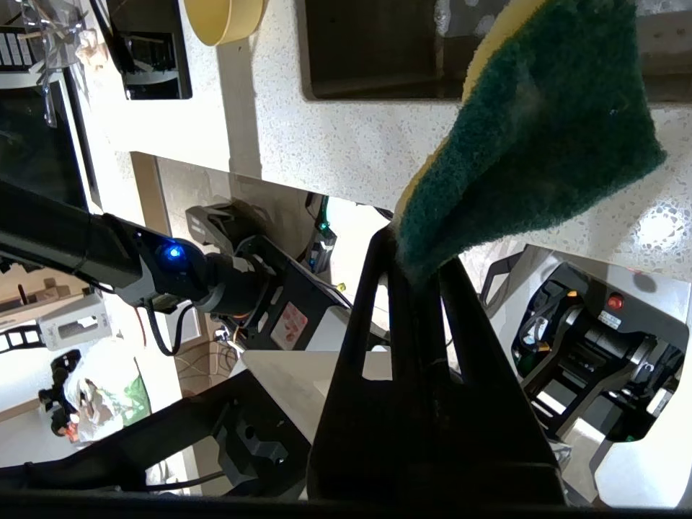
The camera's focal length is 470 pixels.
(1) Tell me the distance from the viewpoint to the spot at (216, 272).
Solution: 61.3 cm
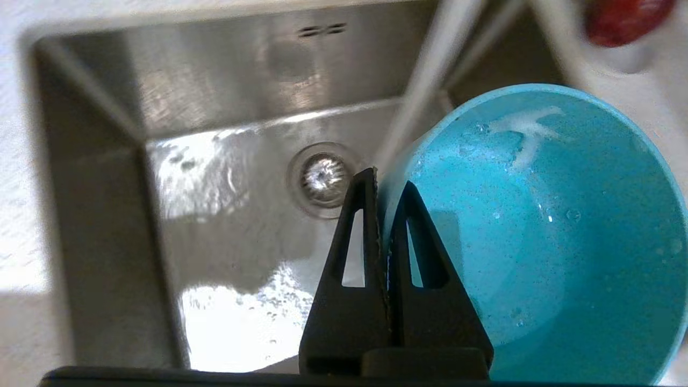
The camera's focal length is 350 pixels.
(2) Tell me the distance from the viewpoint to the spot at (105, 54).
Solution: 33.7 cm
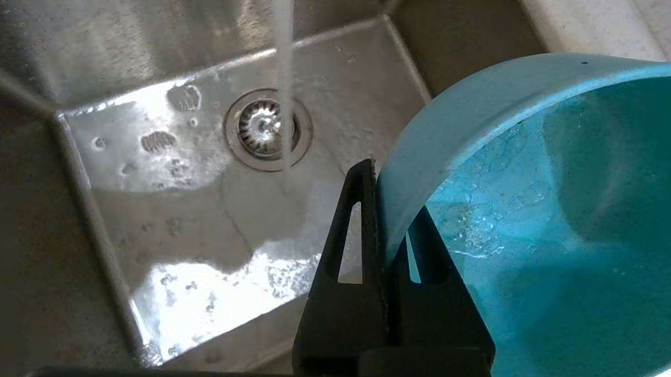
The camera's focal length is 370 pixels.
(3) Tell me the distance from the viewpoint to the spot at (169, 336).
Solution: 42.9 cm
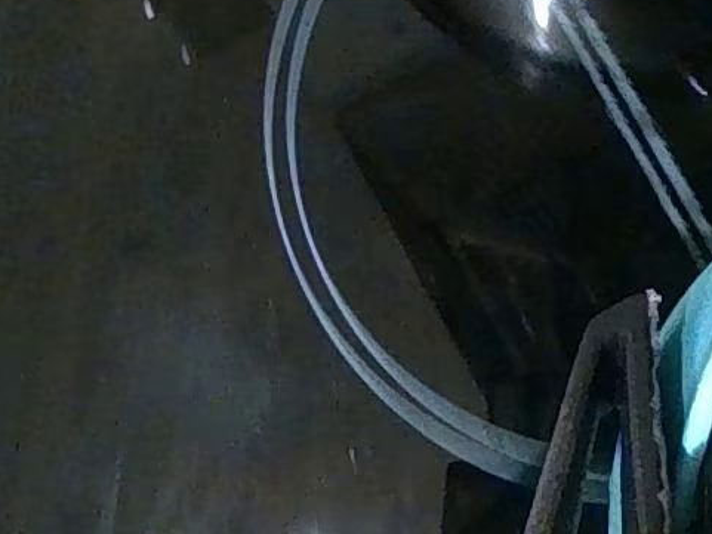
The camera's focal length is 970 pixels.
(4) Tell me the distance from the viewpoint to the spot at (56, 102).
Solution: 29.5 cm
